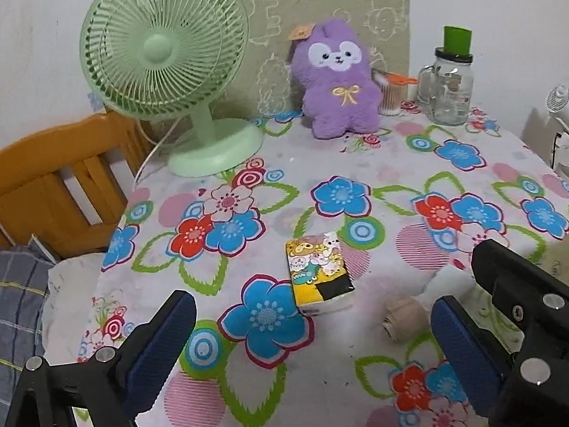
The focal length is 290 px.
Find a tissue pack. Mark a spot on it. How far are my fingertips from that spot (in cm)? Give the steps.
Where the fingertips would meet: pixel (311, 287), depth ≈ 13.1 cm
Tissue pack: pixel (319, 272), depth ≈ 25.4 cm
Forward = object depth − fingertip depth = 25.4 − 13.1 = 12.3 cm
Right of the fingertips ≈ 0.7 cm
Down from the fingertips ≈ 1.9 cm
Straight-line distance = √(forward² + right² + down²) = √(12.3² + 0.7² + 1.9²) = 12.5 cm
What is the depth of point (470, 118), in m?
0.515
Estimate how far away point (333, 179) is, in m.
0.390
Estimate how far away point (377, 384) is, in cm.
19.5
